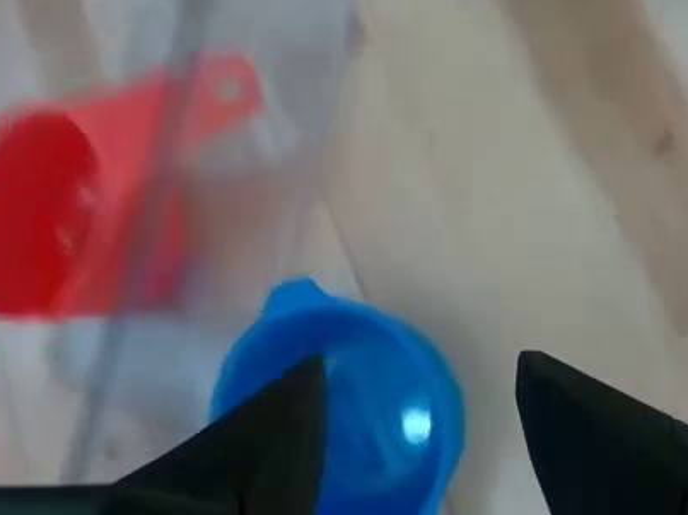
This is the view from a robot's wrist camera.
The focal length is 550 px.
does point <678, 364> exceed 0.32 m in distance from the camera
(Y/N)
N
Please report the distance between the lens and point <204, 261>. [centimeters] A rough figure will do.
25 cm or so.
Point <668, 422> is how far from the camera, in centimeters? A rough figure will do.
It's roughly 7 cm from the lens.
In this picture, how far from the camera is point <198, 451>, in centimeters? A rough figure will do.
About 7 cm.
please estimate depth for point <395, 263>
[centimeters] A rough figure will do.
Somewhere near 22 cm.
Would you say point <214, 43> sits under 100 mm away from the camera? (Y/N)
N
